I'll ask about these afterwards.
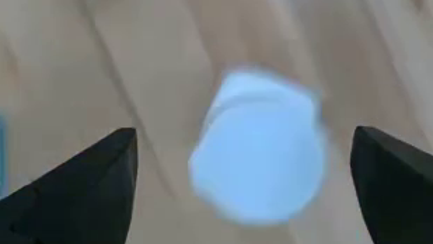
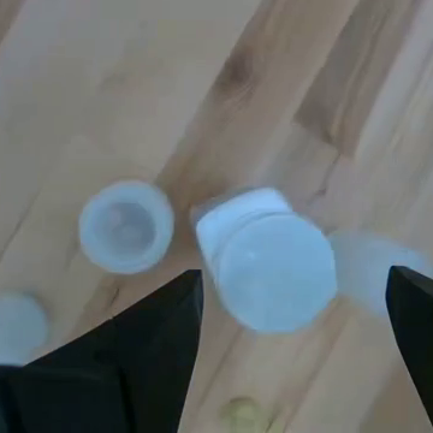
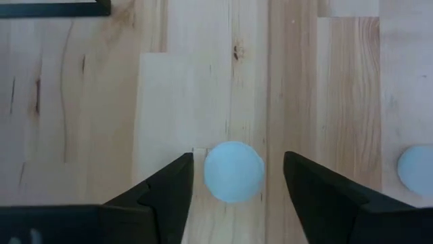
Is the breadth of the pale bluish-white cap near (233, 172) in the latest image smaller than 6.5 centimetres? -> Yes
